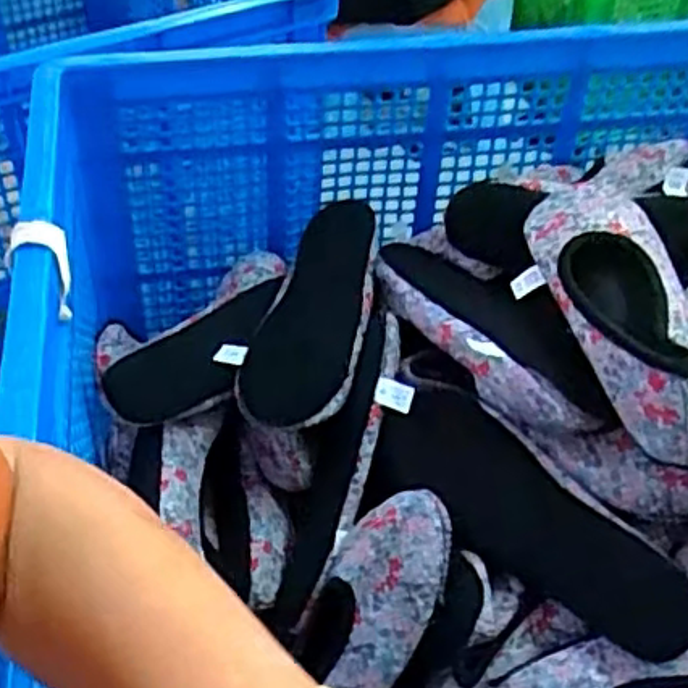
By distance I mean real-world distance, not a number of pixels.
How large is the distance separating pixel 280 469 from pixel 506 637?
0.24 m

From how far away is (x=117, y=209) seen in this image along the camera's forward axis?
2.931 ft

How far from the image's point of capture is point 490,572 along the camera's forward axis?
0.69m

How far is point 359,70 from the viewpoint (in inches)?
33.27

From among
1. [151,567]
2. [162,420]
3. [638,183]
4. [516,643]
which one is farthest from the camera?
[638,183]

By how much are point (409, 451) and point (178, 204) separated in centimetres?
36.3

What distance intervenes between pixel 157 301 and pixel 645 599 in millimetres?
563

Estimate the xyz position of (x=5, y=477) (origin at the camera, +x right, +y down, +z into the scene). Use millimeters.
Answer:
(-124, 49, 325)

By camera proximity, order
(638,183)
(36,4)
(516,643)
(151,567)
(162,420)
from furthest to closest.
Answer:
(36,4)
(638,183)
(162,420)
(516,643)
(151,567)

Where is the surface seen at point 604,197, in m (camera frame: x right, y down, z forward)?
(0.206, -0.116, 0.741)

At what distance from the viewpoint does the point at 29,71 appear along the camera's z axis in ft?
2.65

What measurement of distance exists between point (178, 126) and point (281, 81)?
0.11 metres

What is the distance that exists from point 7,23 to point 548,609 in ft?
4.08

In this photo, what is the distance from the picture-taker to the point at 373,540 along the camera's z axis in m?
0.67

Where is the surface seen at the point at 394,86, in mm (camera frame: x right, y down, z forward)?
(47, -242, 864)

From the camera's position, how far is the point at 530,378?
0.66 m

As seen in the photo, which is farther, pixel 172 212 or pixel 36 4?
pixel 36 4

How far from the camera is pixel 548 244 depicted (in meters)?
0.71

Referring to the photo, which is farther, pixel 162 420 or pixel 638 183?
pixel 638 183

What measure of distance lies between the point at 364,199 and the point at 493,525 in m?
0.38

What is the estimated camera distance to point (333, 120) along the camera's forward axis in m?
0.87

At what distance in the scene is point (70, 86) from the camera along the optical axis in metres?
0.79

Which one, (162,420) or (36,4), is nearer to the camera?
(162,420)
